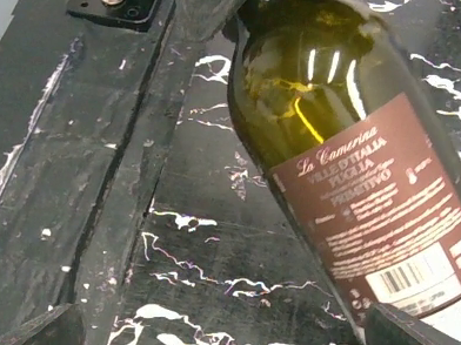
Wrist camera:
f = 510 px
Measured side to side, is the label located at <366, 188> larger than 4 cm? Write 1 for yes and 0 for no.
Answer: 1
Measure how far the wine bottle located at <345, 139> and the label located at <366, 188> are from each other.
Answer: 1.9 cm.
